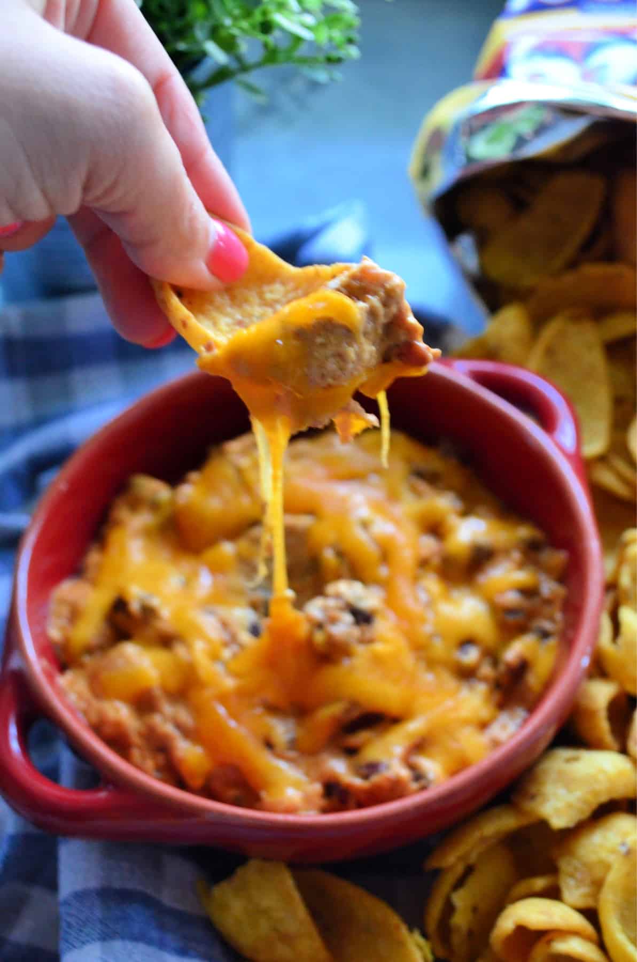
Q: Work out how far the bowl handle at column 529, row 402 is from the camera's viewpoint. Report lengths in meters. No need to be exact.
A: The camera is 0.42 m from the bowl handle at column 529, row 402.
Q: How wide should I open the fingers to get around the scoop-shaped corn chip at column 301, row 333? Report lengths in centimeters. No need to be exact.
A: Approximately 3 cm.
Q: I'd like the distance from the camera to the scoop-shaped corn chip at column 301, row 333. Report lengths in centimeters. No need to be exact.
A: 30 cm.
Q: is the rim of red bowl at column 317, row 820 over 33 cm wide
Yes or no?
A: No.
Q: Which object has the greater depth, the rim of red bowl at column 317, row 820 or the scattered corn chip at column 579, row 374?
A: I'd go with the scattered corn chip.
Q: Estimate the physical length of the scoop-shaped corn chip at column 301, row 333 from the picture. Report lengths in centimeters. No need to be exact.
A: Best guess, 6 cm.
